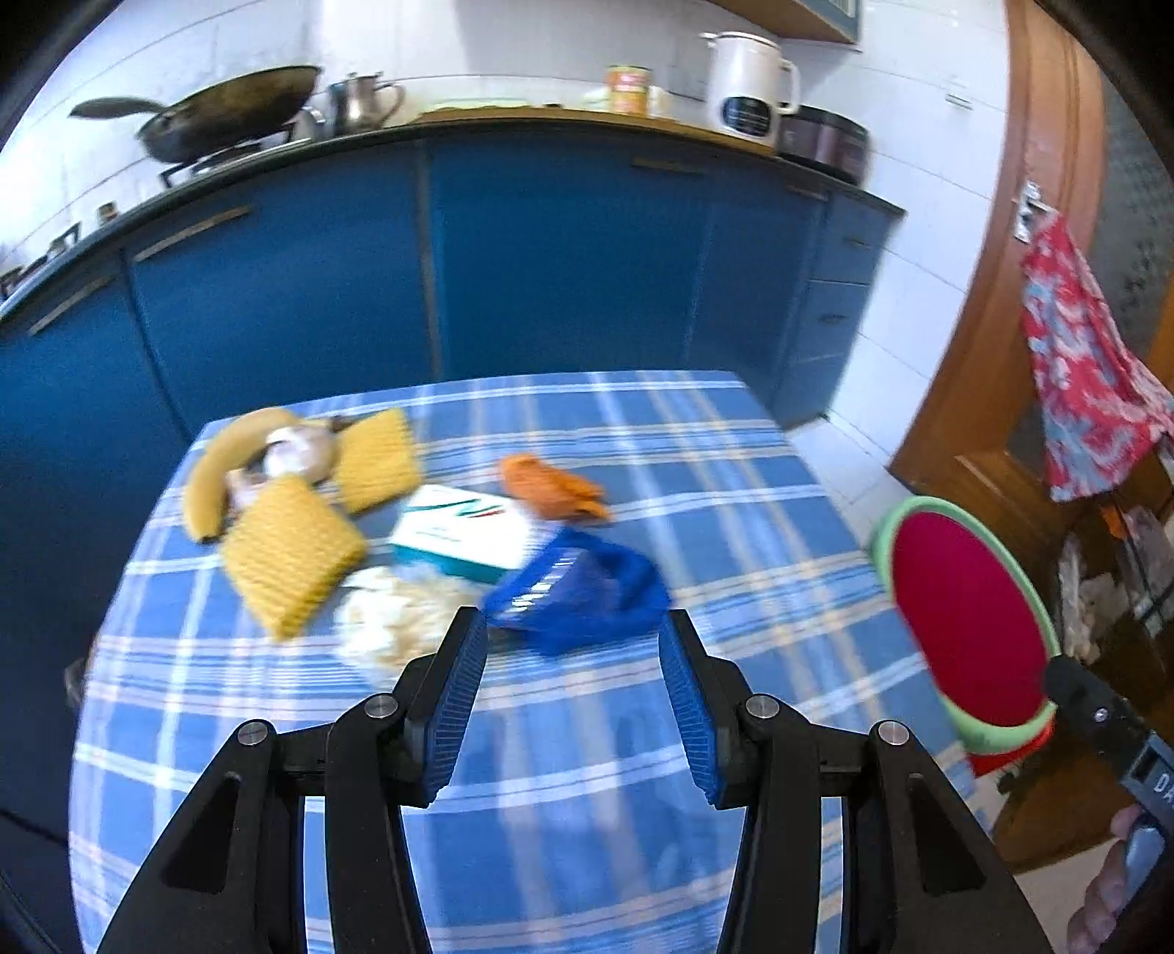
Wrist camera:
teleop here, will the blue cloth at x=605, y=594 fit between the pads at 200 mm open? Yes.
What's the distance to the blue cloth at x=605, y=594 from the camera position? About 209 mm.
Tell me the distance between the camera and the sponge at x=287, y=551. About 217 mm.
